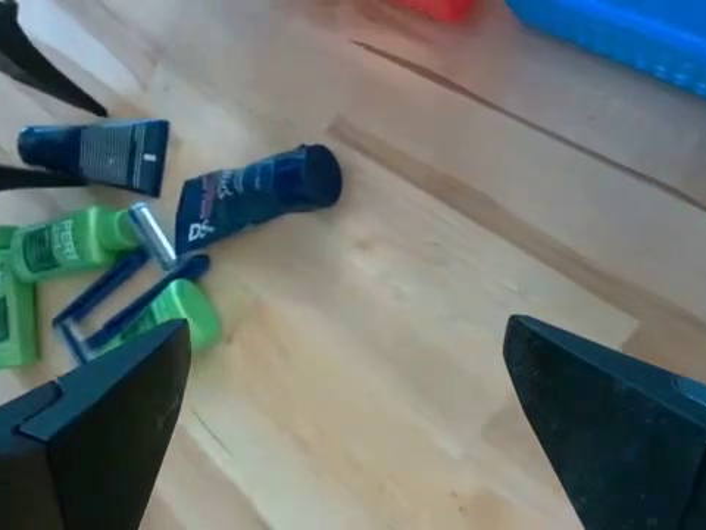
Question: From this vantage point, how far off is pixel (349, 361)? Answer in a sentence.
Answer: Pixel (349, 361) has a depth from the camera of 0.224 meters.

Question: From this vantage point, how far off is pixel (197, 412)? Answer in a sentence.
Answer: Pixel (197, 412) has a depth from the camera of 0.255 meters.

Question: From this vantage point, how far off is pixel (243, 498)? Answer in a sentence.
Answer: Pixel (243, 498) has a depth from the camera of 0.242 meters.

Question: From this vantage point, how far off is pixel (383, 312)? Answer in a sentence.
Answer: Pixel (383, 312) has a depth from the camera of 0.219 meters.

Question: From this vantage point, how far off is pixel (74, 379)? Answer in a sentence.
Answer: Pixel (74, 379) has a depth from the camera of 0.072 meters.

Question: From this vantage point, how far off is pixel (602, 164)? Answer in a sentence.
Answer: Pixel (602, 164) has a depth from the camera of 0.189 meters.

